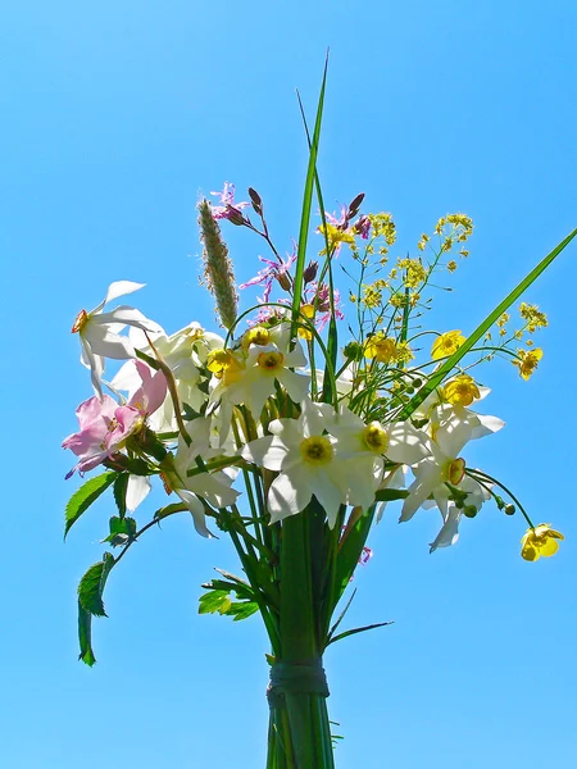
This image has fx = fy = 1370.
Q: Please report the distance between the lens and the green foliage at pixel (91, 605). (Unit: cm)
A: Around 71.3 cm
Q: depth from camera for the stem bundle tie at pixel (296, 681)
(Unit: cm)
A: Around 71.8 cm
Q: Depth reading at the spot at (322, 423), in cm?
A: Around 68.5 cm
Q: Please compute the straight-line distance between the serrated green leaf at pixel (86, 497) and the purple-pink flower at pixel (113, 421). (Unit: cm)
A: Around 5.9 cm
